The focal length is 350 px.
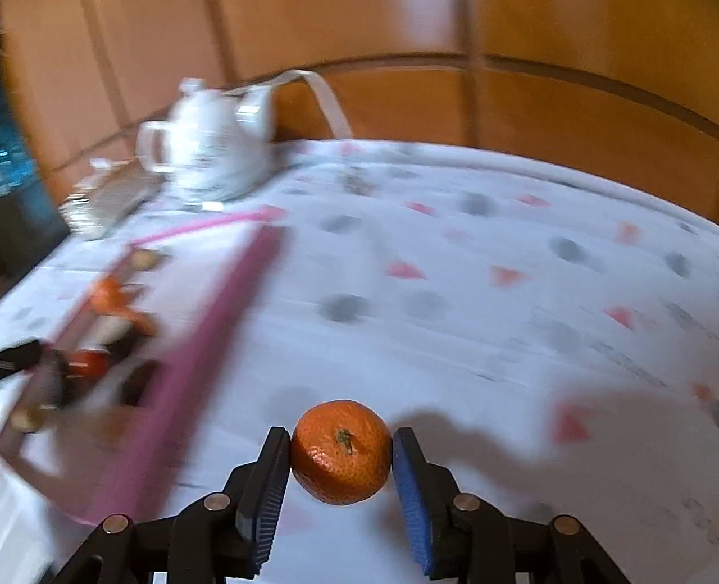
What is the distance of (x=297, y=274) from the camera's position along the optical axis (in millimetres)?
284

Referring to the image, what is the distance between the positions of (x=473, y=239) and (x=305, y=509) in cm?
25.8

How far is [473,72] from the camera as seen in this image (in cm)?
36.2

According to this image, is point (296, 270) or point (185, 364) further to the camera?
point (296, 270)

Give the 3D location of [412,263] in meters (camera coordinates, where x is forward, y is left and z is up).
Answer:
(0.282, -0.043, 0.024)

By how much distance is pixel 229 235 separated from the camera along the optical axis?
1.115ft

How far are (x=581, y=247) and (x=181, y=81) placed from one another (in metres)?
0.69

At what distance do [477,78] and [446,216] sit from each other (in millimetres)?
217

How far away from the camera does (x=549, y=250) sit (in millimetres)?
284

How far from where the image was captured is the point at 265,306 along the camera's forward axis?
257 millimetres

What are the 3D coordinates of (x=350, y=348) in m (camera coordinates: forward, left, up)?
(0.215, 0.005, -0.036)

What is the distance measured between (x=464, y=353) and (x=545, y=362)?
5.4 centimetres

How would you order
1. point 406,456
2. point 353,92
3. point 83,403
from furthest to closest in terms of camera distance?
point 353,92, point 83,403, point 406,456

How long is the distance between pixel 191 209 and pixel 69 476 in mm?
409

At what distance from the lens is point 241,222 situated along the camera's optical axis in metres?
0.33

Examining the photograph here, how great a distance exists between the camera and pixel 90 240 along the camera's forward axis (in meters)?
0.52

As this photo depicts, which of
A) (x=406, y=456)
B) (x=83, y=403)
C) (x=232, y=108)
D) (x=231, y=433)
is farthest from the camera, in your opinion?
(x=232, y=108)

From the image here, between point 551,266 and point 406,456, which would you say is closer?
point 406,456

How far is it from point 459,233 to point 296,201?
17.7 cm

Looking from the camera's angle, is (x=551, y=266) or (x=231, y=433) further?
(x=551, y=266)

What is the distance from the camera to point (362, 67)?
0.41m

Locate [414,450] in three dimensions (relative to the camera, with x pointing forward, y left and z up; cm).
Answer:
(9.8, -1.8, -4.8)

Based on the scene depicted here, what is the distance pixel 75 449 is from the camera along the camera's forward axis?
0.548ft
